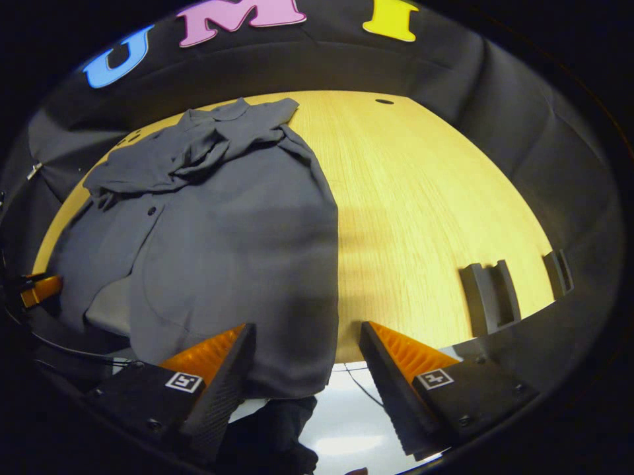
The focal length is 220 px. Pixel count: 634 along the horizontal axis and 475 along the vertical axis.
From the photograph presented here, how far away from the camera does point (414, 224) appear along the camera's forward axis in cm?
19.1

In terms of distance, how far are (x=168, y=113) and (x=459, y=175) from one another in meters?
0.883

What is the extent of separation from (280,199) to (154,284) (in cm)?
15.2

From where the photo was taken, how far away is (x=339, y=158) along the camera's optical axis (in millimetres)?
259

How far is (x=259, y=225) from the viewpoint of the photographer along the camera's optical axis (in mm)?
184

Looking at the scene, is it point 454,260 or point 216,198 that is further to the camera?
point 216,198

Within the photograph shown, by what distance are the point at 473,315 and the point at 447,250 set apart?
0.241ft

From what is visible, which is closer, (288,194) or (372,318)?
(372,318)

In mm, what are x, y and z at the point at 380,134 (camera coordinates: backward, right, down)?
(-306, 109, -194)

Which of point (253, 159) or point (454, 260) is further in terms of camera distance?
point (253, 159)

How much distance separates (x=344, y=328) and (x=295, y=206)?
12.9 cm

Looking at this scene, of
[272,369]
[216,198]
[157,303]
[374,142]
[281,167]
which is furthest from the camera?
[374,142]

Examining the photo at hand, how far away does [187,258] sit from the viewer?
16.3 cm

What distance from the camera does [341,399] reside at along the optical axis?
57.3 cm

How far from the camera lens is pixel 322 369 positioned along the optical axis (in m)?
0.114

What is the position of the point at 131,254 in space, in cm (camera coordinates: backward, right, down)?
(-16.2, -19.7, 2.0)

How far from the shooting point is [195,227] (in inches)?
7.15

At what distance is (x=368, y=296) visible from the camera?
150mm

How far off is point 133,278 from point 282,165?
219 millimetres

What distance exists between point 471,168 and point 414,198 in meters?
0.172

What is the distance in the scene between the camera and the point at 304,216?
0.190 m

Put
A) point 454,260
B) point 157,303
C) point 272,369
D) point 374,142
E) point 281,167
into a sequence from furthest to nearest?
point 374,142 > point 281,167 > point 454,260 > point 157,303 > point 272,369

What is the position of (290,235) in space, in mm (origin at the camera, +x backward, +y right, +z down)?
(-177, -22, -2)
